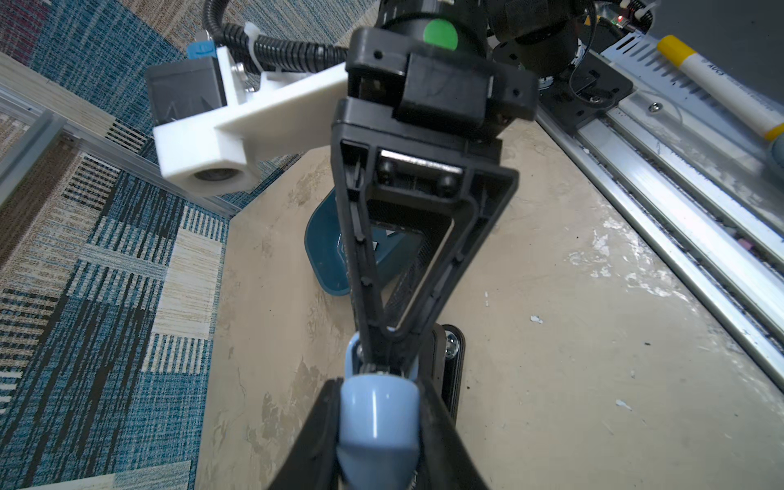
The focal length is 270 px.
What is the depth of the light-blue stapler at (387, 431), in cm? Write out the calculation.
Real size ≈ 2.1 cm
Edges: (339, 431), (419, 431)
Size in the image = 419 − 339 = 80 px
Depth = focal length × real size ÷ size in the image = 270 × 2.1 ÷ 80 = 7.1 cm
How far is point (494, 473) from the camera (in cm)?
24.4
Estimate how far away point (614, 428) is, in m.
0.213
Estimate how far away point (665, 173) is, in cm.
26.1
